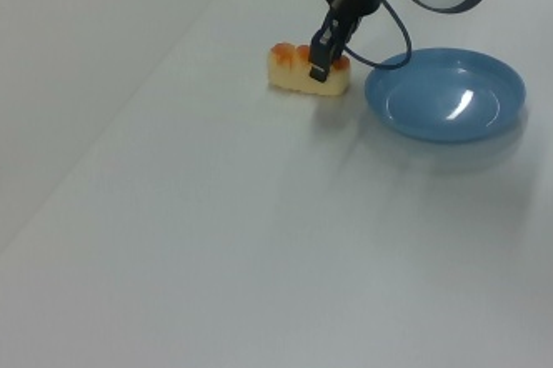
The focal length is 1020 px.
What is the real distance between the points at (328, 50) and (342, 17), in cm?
4.2
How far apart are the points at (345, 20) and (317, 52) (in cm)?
5.1
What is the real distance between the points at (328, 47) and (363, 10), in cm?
5.9
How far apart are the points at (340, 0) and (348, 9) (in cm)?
1.4
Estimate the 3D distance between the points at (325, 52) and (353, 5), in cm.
6.6
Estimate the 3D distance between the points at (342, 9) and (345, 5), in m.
0.007
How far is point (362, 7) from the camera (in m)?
1.192
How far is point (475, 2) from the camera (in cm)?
103.4
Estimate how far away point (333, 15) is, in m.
1.208
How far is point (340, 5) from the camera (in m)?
1.194
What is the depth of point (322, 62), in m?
1.251
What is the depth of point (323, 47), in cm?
121.1
